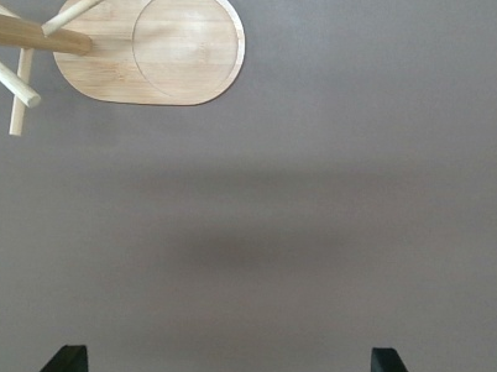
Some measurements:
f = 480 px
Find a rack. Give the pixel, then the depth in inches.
(160, 42), 21 inches
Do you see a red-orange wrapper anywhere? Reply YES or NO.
NO
